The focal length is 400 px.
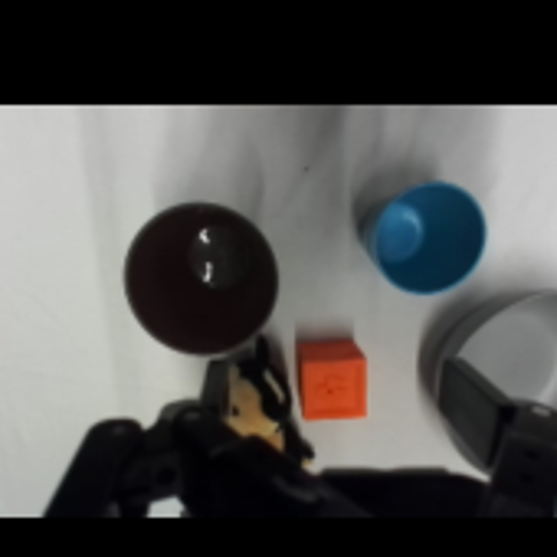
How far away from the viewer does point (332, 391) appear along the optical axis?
33.5 centimetres

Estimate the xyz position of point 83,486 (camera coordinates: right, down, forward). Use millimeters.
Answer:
(-42, 44, 80)

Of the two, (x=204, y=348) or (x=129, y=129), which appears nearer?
(x=204, y=348)

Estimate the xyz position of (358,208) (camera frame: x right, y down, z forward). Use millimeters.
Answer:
(70, -61, 358)

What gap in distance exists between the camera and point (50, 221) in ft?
1.149

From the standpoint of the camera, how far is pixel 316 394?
33.5 centimetres

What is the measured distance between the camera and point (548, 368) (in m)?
0.379

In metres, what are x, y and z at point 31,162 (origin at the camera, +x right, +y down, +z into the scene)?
(-0.213, -0.099, 0.343)

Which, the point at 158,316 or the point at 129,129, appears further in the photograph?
the point at 129,129

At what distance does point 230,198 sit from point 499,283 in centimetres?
25.6

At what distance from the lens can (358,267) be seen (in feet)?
1.199

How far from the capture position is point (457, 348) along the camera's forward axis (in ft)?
1.094

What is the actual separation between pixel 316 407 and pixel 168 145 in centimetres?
25.8

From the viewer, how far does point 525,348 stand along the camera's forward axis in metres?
0.376

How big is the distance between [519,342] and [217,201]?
0.307m

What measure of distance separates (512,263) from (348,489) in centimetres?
35.3

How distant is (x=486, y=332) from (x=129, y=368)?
33.9 centimetres

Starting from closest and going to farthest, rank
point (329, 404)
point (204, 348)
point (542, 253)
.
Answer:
point (204, 348)
point (329, 404)
point (542, 253)

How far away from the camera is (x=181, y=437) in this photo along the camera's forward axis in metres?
0.101

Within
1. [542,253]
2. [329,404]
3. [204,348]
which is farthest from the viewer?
[542,253]

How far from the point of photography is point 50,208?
0.349 metres

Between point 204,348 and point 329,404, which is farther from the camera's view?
point 329,404

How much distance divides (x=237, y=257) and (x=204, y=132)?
108 mm
